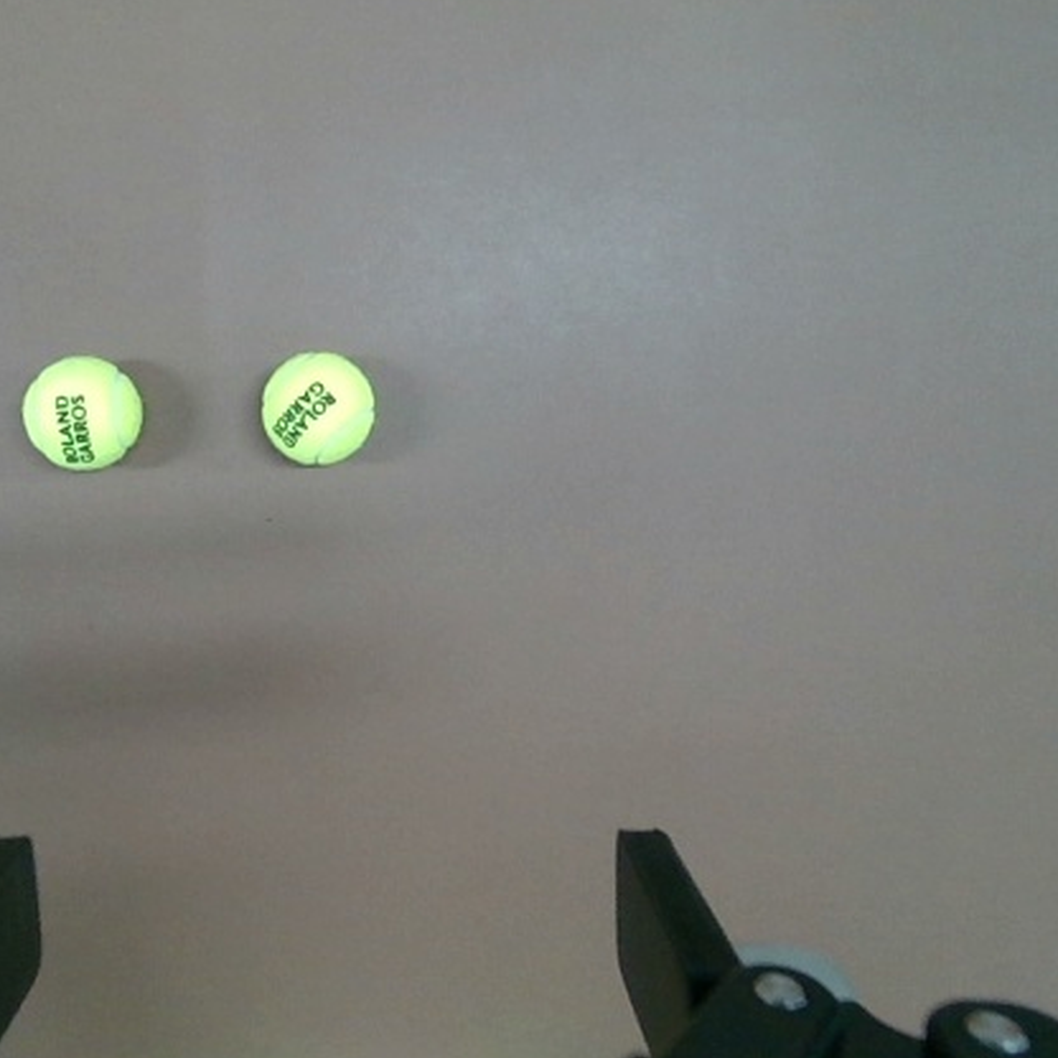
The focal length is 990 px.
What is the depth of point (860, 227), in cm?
62.4
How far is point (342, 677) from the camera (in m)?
0.659
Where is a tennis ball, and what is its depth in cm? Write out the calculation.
Location: (85, 410)
Endpoints: (24, 413), (141, 413)
Size in the image = 141 − 24 = 117 px
Real size ≈ 6.7 cm
Distance = focal length × real size / size in the image = 990 × 6.7 / 117 = 56.7 cm
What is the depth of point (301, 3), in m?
0.601
